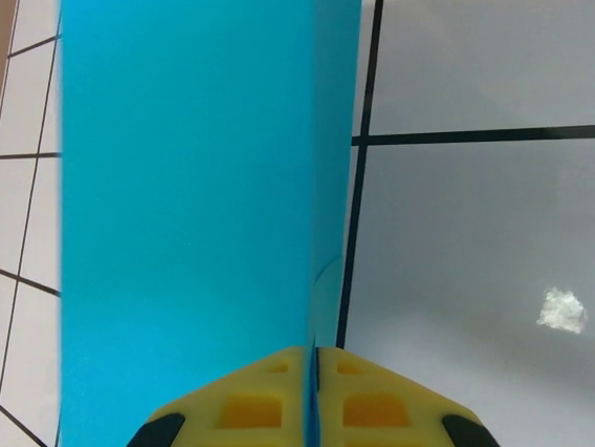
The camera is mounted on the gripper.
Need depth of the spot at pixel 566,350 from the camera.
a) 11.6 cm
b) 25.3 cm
a
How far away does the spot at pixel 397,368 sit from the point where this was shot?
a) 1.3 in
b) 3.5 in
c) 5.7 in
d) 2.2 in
c
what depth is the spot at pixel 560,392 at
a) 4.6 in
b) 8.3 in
a
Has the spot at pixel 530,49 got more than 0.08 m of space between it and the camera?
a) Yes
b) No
a
